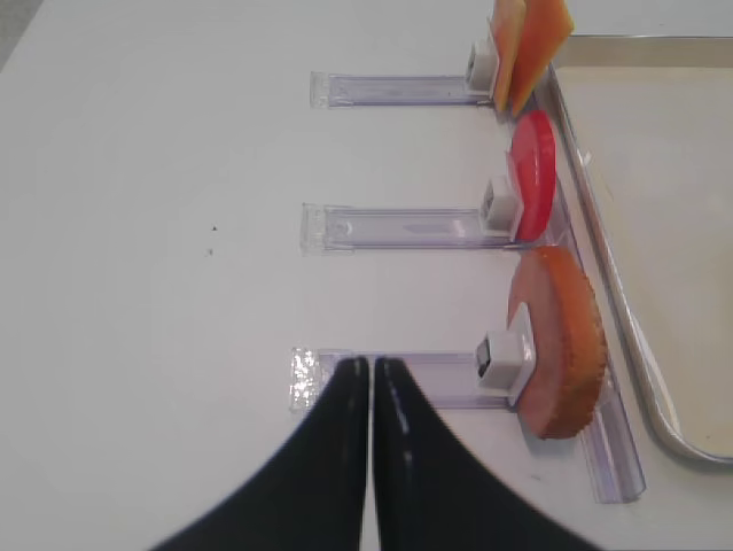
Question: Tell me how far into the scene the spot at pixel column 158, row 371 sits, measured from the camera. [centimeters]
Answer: 31.8 cm

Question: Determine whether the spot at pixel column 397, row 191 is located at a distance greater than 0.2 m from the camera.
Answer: yes

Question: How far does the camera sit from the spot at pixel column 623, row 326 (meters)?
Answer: 0.319 m

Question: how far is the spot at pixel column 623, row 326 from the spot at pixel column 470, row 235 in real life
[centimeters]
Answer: 10.3 cm

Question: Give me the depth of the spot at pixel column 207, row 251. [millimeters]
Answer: 361 mm

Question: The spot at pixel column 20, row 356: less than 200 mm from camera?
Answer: no

